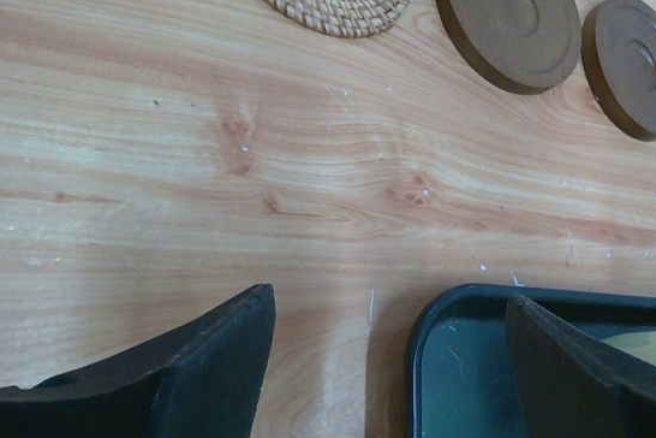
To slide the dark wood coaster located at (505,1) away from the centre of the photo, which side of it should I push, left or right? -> Left.
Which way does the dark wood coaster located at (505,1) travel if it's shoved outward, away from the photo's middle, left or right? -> Right.
